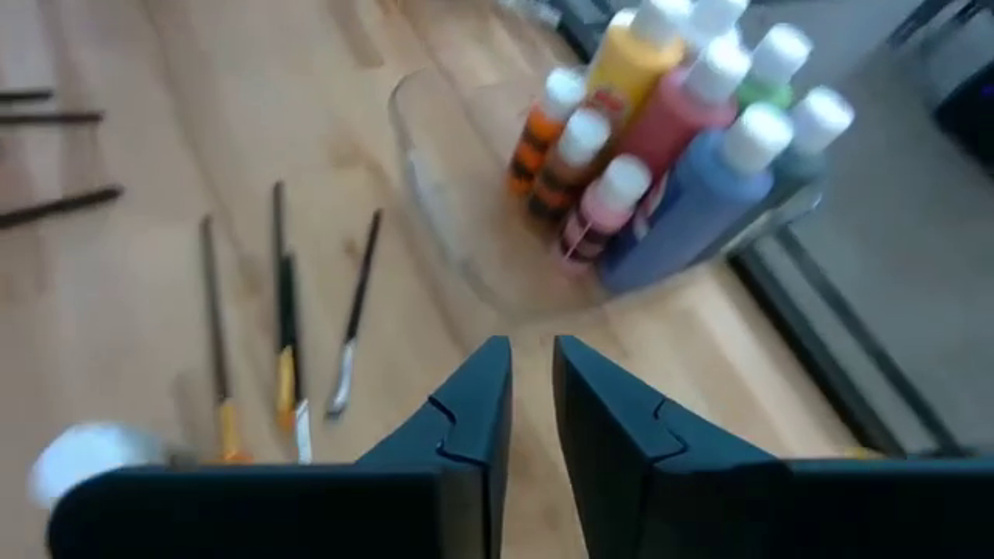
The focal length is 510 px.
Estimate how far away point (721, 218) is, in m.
0.281
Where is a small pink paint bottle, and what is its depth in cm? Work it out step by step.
Location: (598, 218)
Opposite edges: (583, 199), (618, 229)
Size in pixels = √((618 − 583)² + (229 − 199)²) = 46 px
Physical size ≈ 3.0 cm
Distance from the camera = focal length × physical size / size in pixels = 510 × 3.0 / 46 = 33.3 cm
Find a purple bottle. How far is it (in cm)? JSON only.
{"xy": [719, 180], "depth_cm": 26.4}
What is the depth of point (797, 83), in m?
2.055
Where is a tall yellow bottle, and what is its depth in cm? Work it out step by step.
Location: (640, 52)
Opposite edges: (607, 29), (661, 74)
Size in pixels = √((661 − 607)² + (74 − 29)²) = 70 px
Physical size ≈ 4.2 cm
Distance from the camera = focal length × physical size / size in pixels = 510 × 4.2 / 70 = 30.6 cm
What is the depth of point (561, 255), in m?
0.379
